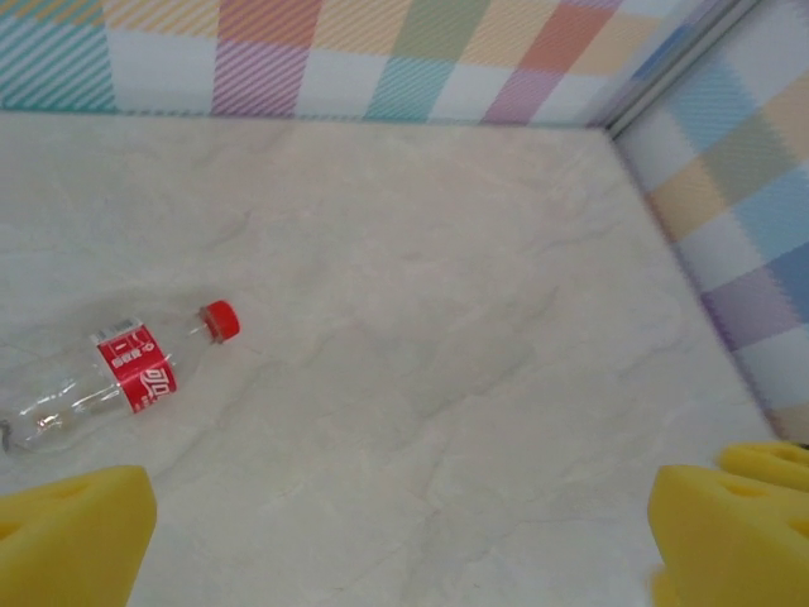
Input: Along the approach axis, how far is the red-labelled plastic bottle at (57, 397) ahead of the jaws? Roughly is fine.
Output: The red-labelled plastic bottle at (57, 397): 183 millimeters.
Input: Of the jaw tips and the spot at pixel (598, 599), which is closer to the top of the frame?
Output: The jaw tips are nearer the top of the frame than the spot at pixel (598, 599).
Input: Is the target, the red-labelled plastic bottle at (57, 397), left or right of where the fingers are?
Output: My answer: left.
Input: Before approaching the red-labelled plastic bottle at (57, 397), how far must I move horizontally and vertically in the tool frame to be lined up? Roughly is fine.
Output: Shift 213 millimeters to the left and 114 millimeters down.
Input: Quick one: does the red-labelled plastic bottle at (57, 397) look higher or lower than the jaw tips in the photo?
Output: The red-labelled plastic bottle at (57, 397) is higher in the photo.
